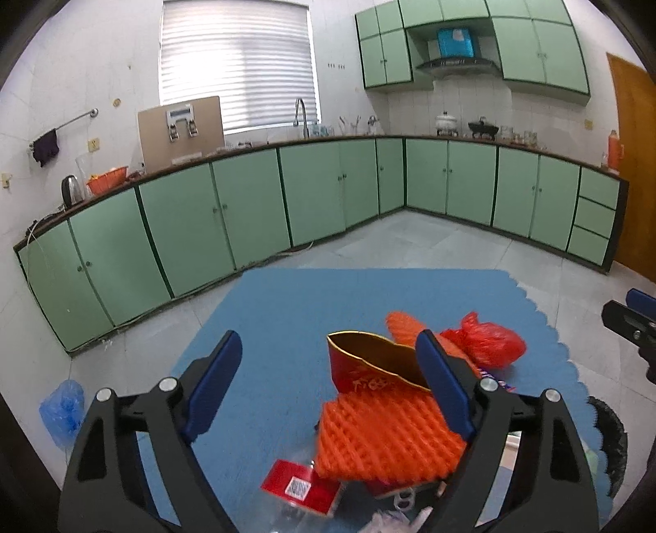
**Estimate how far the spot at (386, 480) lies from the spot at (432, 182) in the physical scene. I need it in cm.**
236.3 centimetres.

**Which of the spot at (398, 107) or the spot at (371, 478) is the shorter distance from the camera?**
The spot at (371, 478).

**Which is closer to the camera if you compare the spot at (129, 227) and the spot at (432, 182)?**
The spot at (129, 227).

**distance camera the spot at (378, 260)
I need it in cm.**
161.7 centimetres.

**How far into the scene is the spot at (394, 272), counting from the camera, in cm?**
47.1 centimetres.

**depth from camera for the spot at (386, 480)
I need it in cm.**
11.6 centimetres.

